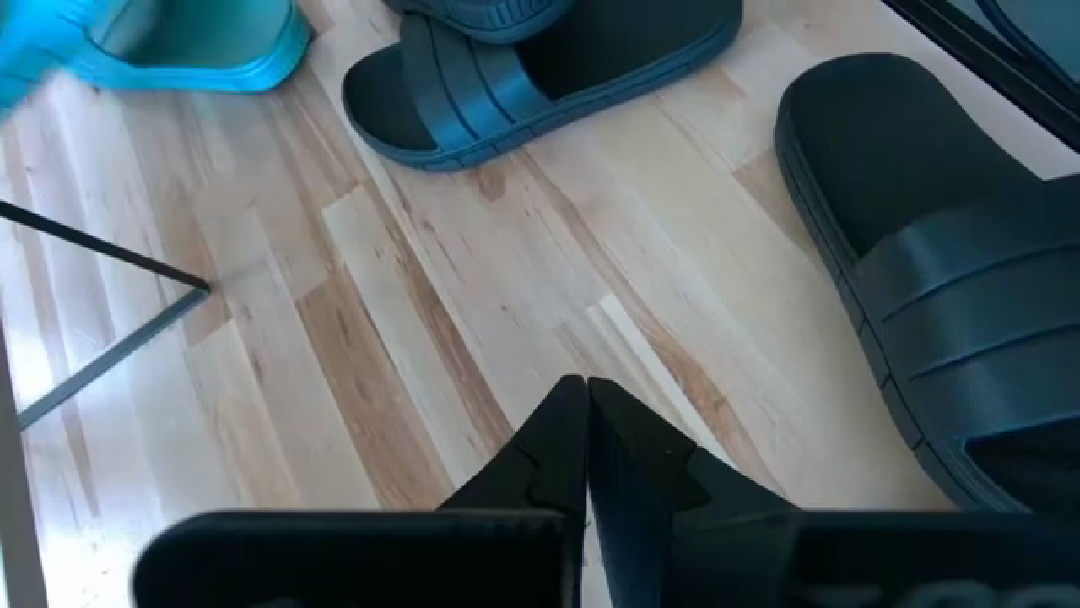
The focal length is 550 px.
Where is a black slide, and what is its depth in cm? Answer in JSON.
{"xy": [451, 98], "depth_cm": 31.5}
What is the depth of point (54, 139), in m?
0.47
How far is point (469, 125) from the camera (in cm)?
32.3
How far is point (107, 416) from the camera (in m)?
0.38
